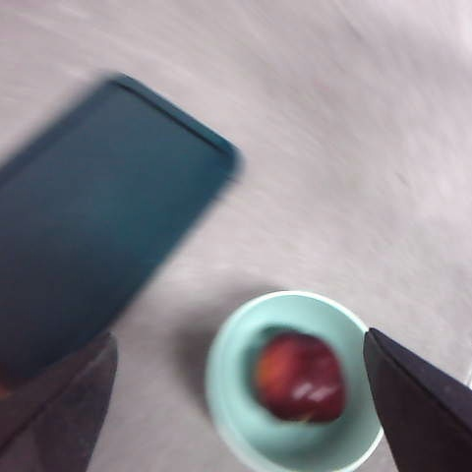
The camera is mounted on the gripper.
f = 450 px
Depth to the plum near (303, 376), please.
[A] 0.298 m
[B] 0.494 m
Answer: A
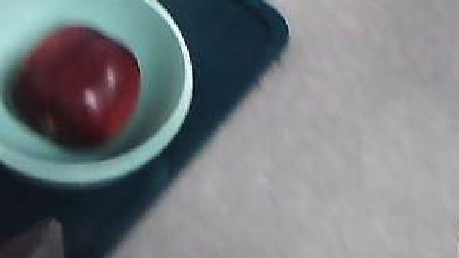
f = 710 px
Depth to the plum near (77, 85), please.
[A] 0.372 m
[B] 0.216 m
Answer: A
